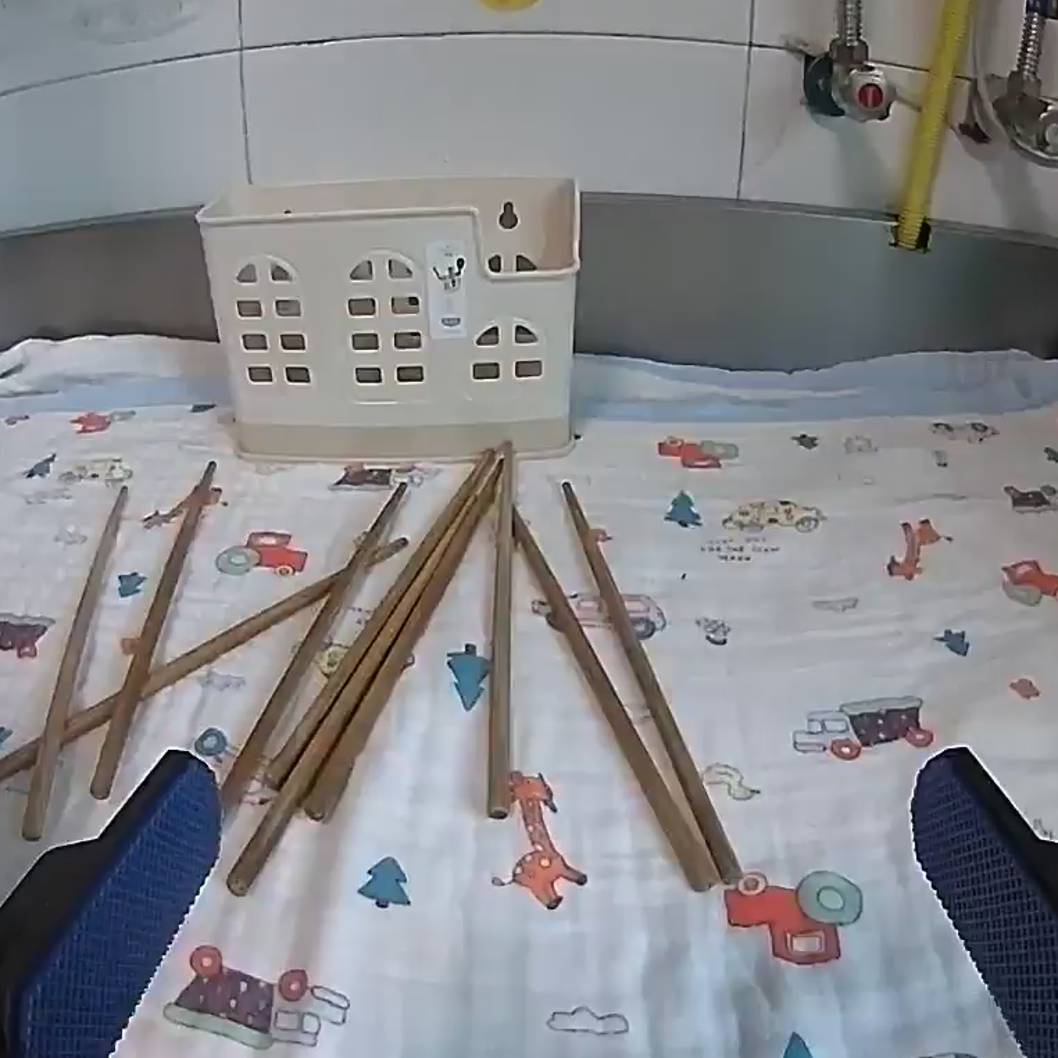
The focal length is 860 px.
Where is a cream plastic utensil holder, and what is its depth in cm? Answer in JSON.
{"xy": [388, 322], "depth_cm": 41.8}
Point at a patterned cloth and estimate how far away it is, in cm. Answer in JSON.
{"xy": [464, 1055], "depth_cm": 20.3}
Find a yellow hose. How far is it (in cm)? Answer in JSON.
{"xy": [950, 53], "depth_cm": 45.5}
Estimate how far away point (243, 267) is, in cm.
40.0
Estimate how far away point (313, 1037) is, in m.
0.201
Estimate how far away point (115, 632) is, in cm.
34.2
